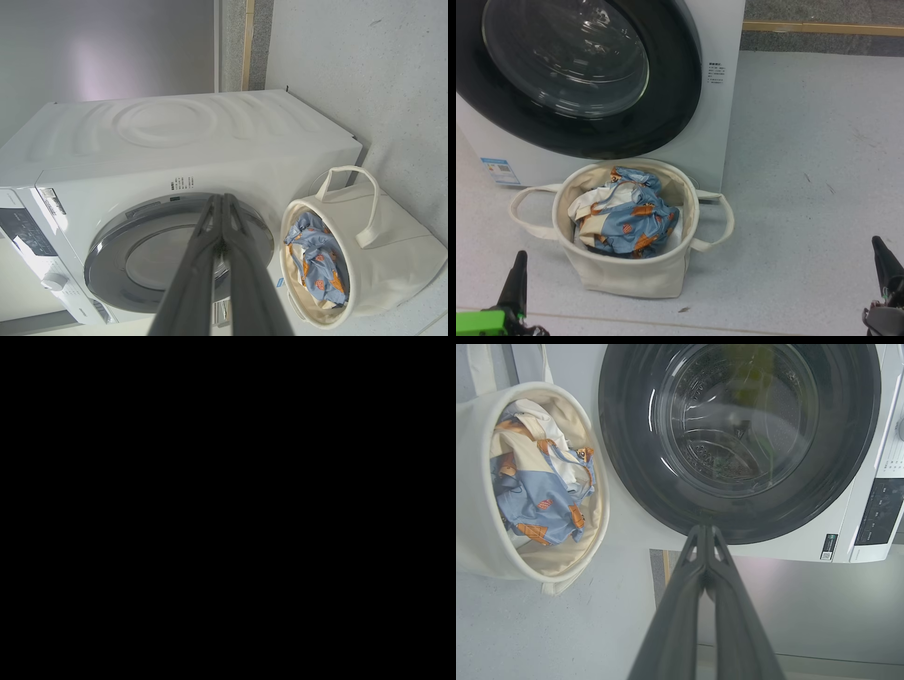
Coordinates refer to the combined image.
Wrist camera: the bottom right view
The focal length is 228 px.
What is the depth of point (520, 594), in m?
0.536
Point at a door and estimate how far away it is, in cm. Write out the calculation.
Position in the image: (834, 461)
Endpoints: (605, 444), (870, 444)
Size in the image = 870 - 605 = 265 px
Real size: about 48.3 cm
Depth = focal length * real size / size in the image = 228 * 48.3 / 265 = 41.6 cm
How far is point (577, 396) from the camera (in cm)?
44.8
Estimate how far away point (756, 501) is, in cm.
46.7
